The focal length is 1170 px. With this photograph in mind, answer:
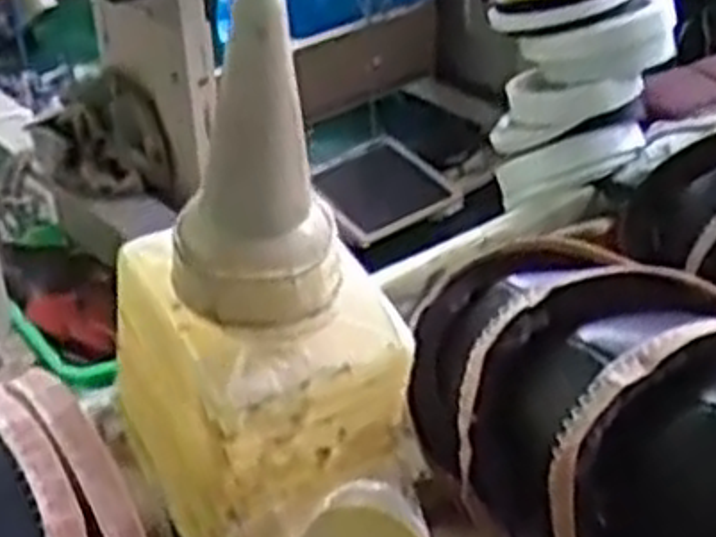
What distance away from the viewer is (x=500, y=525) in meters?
0.565

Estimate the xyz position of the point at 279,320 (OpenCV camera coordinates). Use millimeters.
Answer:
(-33, 22, 498)

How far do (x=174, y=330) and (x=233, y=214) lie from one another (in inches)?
2.59

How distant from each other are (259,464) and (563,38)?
37.5cm

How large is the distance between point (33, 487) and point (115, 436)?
0.141 m

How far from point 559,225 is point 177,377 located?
13.49 inches

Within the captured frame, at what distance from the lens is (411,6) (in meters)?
2.238

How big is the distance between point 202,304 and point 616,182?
1.157ft

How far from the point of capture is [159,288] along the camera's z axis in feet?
1.724

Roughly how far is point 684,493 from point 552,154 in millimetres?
322

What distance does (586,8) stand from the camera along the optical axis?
73.4 centimetres

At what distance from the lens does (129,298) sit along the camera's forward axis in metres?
0.547

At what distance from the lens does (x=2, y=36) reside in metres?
2.792

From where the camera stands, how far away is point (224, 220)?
0.484m

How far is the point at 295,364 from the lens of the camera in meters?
0.497

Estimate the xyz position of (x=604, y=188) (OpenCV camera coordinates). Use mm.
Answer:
(162, -53, 768)

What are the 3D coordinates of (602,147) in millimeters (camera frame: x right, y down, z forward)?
(161, -79, 768)

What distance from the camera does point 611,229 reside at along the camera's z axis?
0.782 meters
